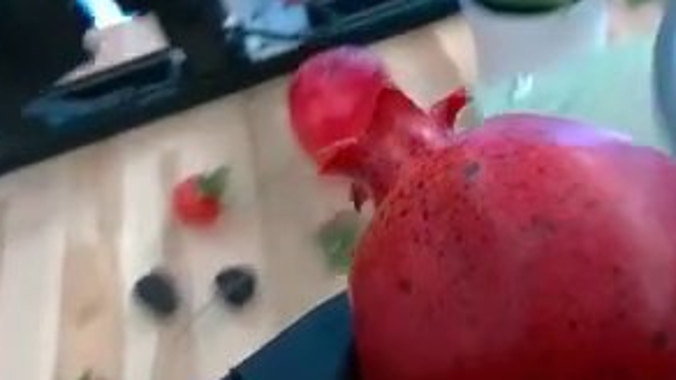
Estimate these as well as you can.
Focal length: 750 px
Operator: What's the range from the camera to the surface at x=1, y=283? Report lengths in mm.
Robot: 557
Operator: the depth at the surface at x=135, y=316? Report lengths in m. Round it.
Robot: 0.50
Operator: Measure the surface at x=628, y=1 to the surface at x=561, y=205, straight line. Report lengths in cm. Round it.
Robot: 34
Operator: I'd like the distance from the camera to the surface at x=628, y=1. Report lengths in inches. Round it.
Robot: 15
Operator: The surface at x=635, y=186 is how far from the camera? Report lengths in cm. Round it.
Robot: 8
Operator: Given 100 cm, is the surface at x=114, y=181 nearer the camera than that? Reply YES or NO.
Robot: YES
